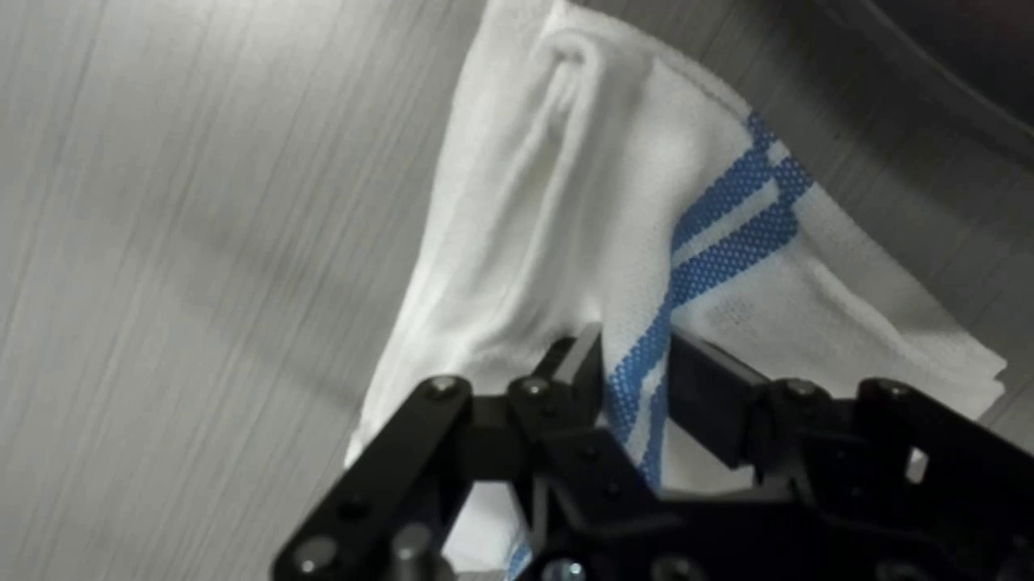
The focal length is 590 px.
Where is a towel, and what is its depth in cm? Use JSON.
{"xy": [630, 215], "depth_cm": 14.5}
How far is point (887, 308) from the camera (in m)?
0.16
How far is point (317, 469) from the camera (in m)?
0.18
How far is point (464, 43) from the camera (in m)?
0.14
